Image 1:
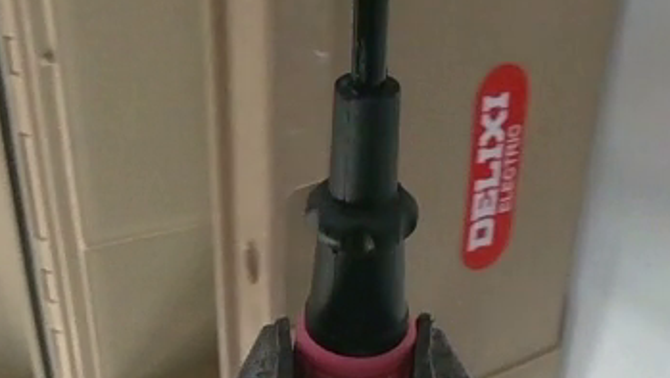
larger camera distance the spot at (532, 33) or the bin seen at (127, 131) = The bin seen at (127, 131).
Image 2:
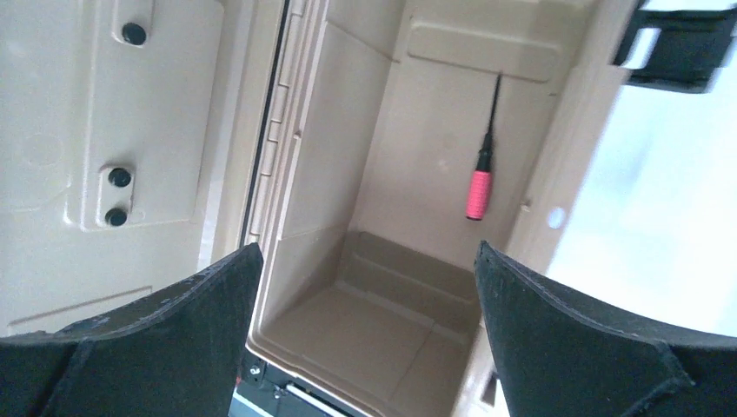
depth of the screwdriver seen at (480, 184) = 0.43 m.
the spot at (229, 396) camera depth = 0.12 m.
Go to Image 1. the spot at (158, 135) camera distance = 0.44 m.
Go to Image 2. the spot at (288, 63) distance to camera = 0.32 m.
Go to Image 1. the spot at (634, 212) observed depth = 0.33 m.
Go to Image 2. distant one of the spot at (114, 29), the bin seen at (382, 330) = The bin seen at (382, 330).
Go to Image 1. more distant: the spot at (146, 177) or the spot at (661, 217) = The spot at (146, 177).
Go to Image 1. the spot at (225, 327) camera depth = 0.24 m.
